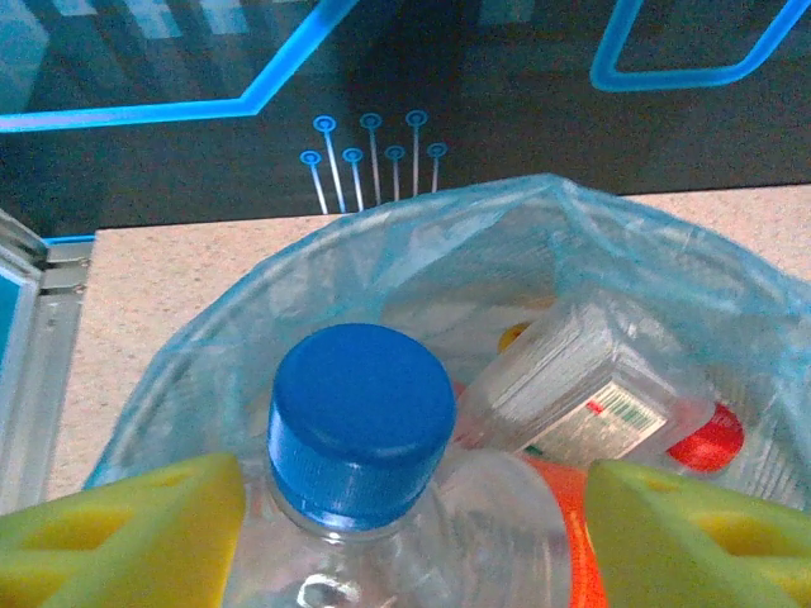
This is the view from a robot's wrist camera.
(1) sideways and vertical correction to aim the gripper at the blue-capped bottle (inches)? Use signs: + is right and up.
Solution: -0.4, -0.4
